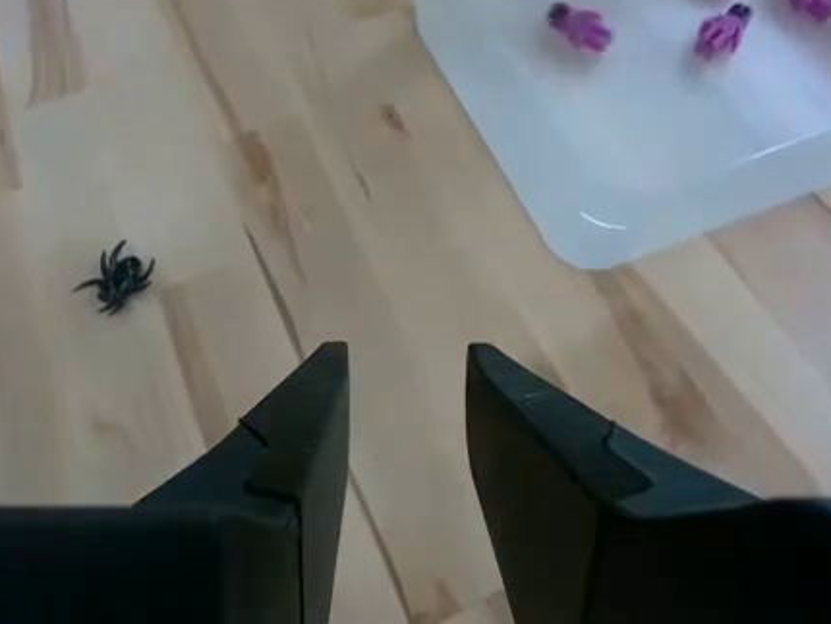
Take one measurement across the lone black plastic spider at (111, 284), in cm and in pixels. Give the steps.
Real size ≈ 2.4 cm
Endpoints: (98, 301), (136, 256)
Size in pixels = √((136 - 98)² + (301 - 256)²) = 59 px
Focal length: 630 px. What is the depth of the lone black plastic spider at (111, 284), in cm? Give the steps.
Distance from the camera = focal length × real size / size in pixels = 630 × 2.4 / 59 = 25.6 cm
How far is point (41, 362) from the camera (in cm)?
24.8
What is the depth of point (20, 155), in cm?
29.8
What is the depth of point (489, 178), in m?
0.28
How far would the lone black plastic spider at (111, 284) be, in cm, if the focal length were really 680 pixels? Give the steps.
Distance from the camera = focal length × real size / size in pixels = 680 × 2.4 / 59 = 27.7 cm
